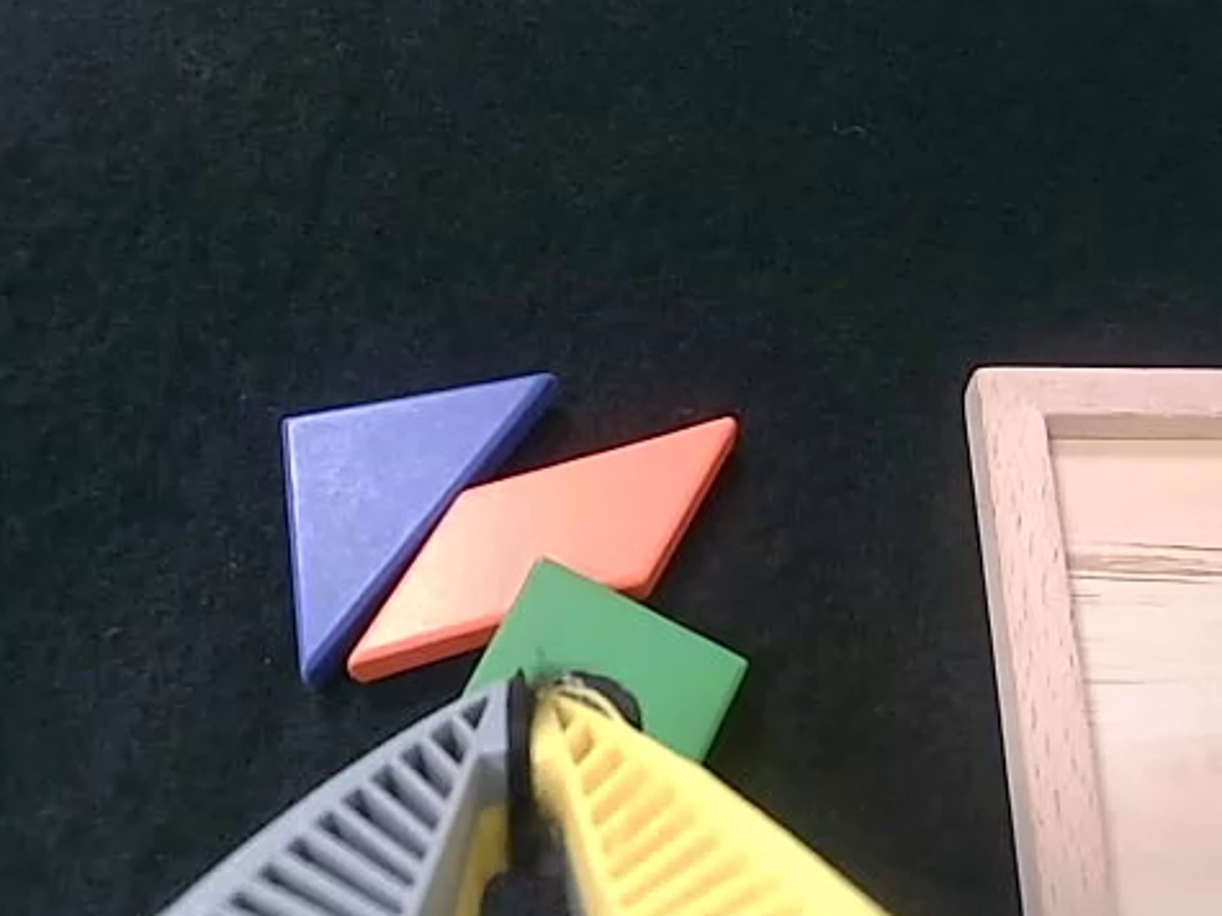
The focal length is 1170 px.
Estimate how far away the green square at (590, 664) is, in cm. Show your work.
Physical size ~ 3.4 cm
Edges: (502, 623), (718, 725)
Size in pixels = sqrt((718 - 502)**2 + (725 - 623)**2) = 239 px
Distance from the camera = focal length * physical size / size in pixels = 1170 * 3.4 / 239 = 16.6 cm
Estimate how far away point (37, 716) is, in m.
0.183
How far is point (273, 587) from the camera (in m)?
0.190
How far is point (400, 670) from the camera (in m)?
0.181
